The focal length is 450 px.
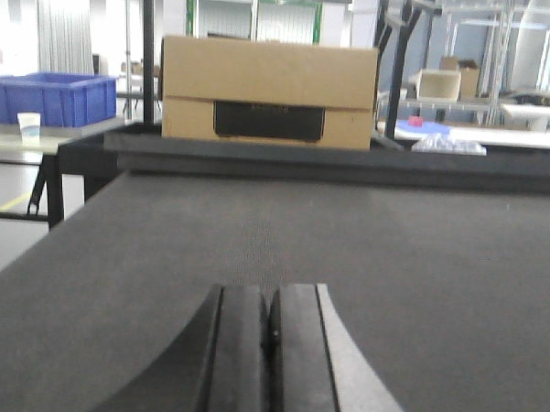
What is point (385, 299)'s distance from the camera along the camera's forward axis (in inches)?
19.32

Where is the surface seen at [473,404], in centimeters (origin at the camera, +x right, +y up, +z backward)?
(14.6, -14.5, -34.7)

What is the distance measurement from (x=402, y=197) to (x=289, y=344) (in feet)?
2.736

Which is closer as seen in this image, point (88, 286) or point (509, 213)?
point (88, 286)

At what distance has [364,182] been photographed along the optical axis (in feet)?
3.147

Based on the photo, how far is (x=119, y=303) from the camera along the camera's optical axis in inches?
17.63

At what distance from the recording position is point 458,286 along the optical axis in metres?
0.535

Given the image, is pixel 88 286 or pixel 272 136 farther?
pixel 272 136

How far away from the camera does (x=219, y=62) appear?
89.5 cm

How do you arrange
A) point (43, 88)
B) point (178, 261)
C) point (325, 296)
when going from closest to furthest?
point (325, 296) < point (178, 261) < point (43, 88)

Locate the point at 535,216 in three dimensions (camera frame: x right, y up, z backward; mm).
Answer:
(457, -18, -817)

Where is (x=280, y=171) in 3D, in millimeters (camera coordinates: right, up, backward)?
(11, 72, -943)

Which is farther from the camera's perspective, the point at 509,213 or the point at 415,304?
the point at 509,213

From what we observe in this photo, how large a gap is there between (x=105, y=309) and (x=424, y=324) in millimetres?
306

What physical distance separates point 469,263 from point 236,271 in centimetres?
30.3

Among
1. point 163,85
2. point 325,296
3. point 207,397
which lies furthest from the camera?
point 163,85

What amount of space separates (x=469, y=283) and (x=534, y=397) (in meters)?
0.197

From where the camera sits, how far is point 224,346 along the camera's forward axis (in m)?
0.084

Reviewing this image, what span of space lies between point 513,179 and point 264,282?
0.709m

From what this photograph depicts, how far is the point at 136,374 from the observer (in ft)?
1.157

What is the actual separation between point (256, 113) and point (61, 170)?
2.082 feet

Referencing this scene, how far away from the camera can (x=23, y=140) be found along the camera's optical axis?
129.8cm

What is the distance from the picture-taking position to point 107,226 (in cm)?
64.5
